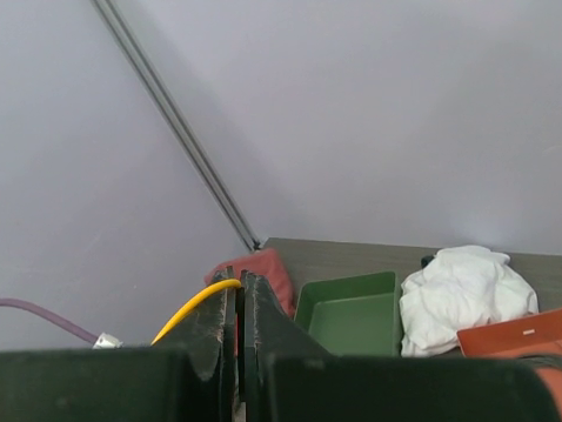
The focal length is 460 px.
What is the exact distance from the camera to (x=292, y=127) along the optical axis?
0.860 m

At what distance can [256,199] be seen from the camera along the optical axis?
1.070m

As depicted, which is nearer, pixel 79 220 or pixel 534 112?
pixel 534 112

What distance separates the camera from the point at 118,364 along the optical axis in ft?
0.107

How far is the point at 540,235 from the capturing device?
2.496 ft

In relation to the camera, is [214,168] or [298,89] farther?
[214,168]

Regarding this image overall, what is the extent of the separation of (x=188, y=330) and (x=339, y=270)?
2.890 ft

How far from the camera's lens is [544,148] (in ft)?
2.163

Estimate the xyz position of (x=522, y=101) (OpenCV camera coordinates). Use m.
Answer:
(0.318, -0.144, 0.629)

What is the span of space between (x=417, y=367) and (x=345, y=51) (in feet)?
2.357

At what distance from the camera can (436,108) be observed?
696 mm

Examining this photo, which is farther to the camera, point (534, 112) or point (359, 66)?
point (359, 66)

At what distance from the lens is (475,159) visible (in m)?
0.723

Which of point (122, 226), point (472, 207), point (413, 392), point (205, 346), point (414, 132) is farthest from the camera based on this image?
point (122, 226)

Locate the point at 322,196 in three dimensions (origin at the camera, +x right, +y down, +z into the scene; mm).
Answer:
(84, -28, 954)

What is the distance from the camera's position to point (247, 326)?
0.095 meters

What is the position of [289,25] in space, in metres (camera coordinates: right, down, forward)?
(0.012, -0.285, 0.717)

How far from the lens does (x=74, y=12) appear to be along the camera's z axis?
818mm

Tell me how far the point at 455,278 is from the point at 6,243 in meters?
0.730

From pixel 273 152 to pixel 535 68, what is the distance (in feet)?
1.563

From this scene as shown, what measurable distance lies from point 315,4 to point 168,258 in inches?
23.12

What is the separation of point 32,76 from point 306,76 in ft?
1.522

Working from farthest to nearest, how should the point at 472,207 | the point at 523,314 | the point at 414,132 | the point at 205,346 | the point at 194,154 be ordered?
the point at 194,154
the point at 472,207
the point at 414,132
the point at 523,314
the point at 205,346
